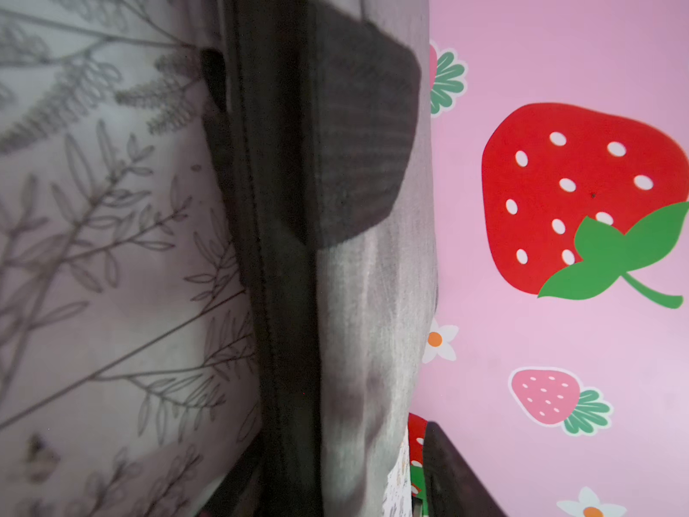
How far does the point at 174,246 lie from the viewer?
65 millimetres

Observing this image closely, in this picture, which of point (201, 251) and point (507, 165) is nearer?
point (201, 251)

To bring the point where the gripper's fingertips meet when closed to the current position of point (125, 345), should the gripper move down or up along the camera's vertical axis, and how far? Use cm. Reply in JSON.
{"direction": "up", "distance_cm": 3.8}

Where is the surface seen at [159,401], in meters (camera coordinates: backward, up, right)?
(-0.061, -0.028, -0.039)

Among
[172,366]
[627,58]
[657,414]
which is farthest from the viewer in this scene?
[657,414]

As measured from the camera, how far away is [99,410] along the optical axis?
5.2 centimetres

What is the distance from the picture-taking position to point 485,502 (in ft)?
0.195

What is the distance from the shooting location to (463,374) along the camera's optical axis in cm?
34.7

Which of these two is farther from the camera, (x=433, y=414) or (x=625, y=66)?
(x=433, y=414)

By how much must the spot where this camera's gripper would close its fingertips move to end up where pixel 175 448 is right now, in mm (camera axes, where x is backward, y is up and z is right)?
(29, 14, -41)

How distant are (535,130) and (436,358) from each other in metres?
0.260

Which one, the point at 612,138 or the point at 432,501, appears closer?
the point at 432,501

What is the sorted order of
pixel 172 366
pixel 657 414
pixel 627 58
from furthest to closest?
pixel 657 414, pixel 627 58, pixel 172 366

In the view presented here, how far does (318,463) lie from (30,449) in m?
0.056

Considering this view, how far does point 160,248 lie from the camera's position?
6.2 cm

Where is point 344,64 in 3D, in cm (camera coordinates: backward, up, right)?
(-6.4, 3.9, 0.0)

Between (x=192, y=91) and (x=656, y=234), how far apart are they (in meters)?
0.374

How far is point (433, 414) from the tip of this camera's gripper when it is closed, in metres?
0.332

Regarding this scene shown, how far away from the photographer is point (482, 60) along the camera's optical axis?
0.292 meters

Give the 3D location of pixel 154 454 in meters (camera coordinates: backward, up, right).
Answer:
(-0.060, -0.039, -0.040)

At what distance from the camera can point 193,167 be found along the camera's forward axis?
0.069 metres

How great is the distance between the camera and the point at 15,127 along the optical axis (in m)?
0.043

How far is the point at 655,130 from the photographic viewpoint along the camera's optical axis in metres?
0.248

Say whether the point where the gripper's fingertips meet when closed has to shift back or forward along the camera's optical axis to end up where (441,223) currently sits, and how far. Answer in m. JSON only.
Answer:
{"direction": "forward", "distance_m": 0.237}

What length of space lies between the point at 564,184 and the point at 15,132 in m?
0.357

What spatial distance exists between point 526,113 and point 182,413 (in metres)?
0.350

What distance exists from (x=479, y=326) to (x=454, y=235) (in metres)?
0.105
